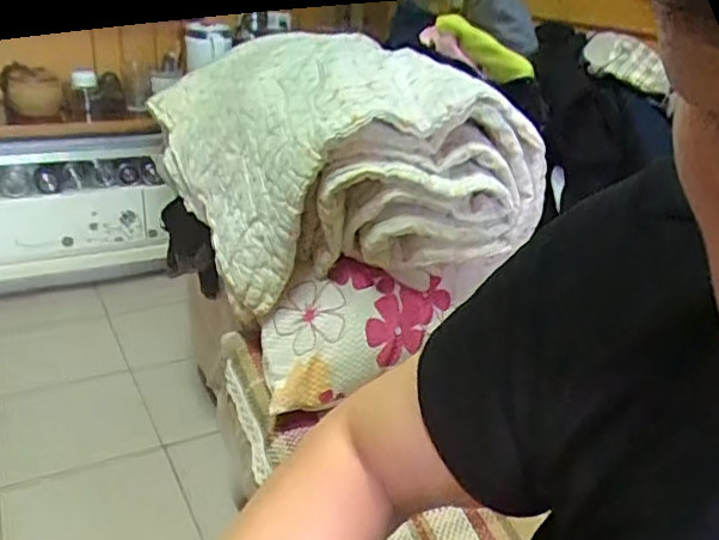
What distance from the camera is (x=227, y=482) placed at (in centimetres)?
141.7

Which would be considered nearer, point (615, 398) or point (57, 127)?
point (615, 398)

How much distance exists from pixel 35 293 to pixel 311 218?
4.195 feet

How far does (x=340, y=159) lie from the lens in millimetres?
830

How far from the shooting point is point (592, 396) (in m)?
0.275

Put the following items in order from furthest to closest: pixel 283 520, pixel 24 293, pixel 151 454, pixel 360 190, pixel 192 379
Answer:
pixel 24 293 → pixel 192 379 → pixel 151 454 → pixel 360 190 → pixel 283 520

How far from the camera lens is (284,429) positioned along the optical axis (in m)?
0.868

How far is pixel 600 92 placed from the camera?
101.2cm

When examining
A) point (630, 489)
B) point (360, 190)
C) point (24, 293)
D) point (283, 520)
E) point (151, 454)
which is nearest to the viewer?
point (630, 489)

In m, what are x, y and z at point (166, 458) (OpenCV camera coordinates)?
(-0.407, 0.397, 1.409)

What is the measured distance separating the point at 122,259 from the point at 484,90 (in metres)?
1.400

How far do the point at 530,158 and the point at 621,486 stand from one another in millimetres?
666

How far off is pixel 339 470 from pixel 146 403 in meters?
1.174

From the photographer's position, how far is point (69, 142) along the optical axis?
5.474ft

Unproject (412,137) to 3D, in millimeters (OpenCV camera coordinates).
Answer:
(68, -170, 859)

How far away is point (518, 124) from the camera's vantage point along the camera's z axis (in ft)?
2.816

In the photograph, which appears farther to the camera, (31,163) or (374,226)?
(31,163)

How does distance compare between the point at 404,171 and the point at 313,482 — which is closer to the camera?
the point at 313,482

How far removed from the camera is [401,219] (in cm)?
87.4

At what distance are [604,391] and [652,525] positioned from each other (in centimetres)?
5.2

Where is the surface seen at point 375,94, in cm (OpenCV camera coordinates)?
(2.0, -22.2, 84.8)

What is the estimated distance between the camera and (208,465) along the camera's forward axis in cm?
140.2

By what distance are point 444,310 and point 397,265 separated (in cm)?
13.6
